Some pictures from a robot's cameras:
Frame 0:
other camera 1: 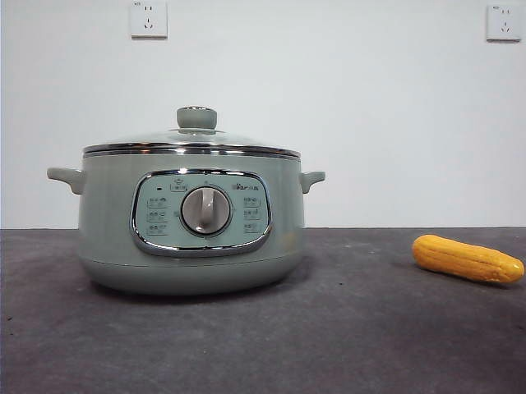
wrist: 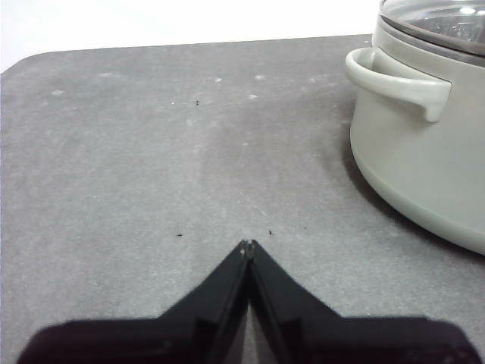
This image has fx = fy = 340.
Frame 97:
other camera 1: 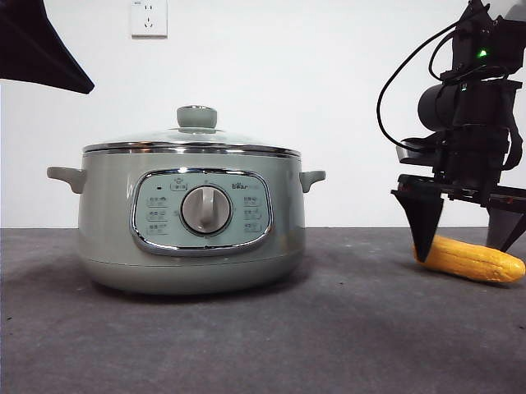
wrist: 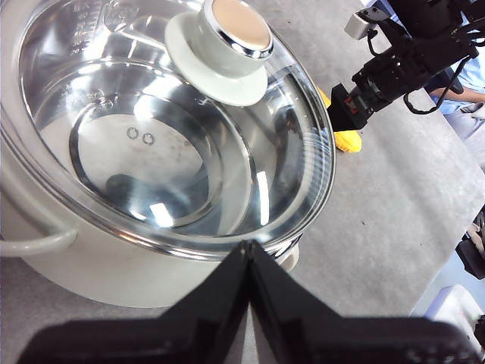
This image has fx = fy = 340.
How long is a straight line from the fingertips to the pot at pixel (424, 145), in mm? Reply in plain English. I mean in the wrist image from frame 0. 147 millimeters.
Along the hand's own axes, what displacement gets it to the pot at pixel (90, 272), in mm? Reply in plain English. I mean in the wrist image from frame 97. 90 millimeters left, 46 millimeters down and 52 millimeters forward, relative to the hand.
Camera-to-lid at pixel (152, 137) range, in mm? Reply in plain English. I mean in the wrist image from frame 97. 314 millimeters, roughly.
